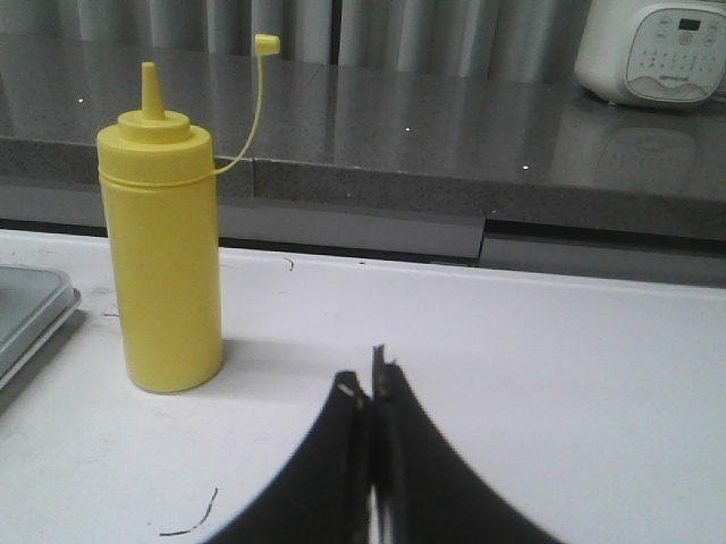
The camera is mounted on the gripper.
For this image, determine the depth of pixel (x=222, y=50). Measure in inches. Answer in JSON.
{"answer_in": 38.7}

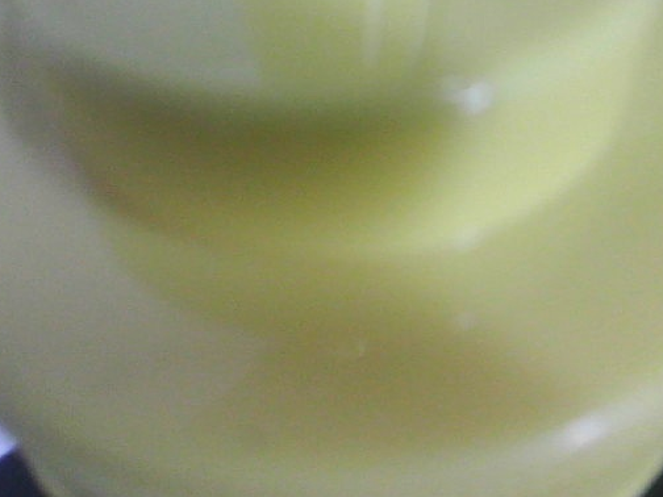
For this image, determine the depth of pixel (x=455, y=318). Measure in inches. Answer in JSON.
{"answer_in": 5.2}

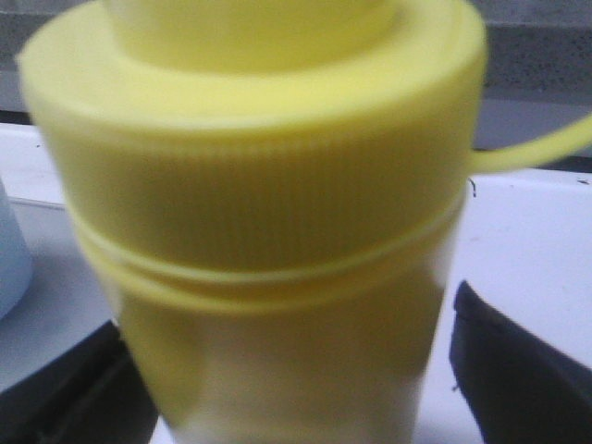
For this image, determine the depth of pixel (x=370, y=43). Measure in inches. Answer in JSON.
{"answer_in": 6.0}

